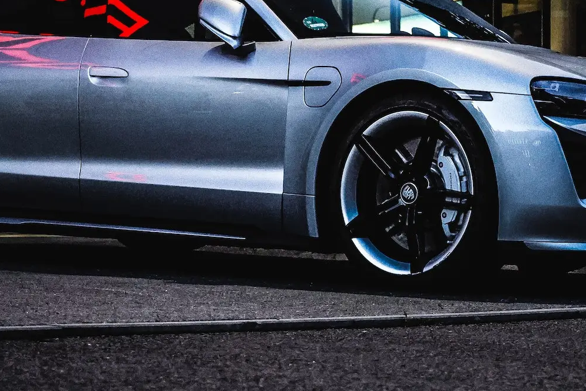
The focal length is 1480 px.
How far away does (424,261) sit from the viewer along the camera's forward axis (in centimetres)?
557

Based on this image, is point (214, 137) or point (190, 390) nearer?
point (190, 390)

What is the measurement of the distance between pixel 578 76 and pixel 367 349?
1840mm

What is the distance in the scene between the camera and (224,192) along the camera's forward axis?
595 cm

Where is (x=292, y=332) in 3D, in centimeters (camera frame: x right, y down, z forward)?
(0, 40, 435)

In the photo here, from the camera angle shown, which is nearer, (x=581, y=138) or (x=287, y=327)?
(x=287, y=327)

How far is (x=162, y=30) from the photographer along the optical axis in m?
6.33

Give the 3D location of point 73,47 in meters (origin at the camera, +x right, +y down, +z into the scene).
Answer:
(-0.95, -0.64, 6.46)

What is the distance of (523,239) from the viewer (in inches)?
210

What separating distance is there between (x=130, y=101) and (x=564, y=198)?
1937mm

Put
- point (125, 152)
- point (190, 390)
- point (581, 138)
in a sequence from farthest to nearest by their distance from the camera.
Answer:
point (125, 152), point (581, 138), point (190, 390)

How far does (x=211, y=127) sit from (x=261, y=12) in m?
0.52

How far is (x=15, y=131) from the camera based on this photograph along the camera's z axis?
21.5 feet

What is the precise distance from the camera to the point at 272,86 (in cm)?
588

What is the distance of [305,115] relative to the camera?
581 centimetres

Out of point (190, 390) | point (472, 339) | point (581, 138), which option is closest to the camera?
point (190, 390)

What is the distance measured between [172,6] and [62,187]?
2.99ft

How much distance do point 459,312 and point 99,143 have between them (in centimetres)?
211

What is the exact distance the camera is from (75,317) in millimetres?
4587

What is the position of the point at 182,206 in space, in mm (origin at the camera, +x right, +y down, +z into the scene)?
(-452, 47, 6075)

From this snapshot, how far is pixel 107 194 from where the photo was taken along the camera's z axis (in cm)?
627

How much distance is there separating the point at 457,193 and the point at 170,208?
4.23 ft

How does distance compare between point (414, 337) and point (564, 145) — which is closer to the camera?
point (414, 337)
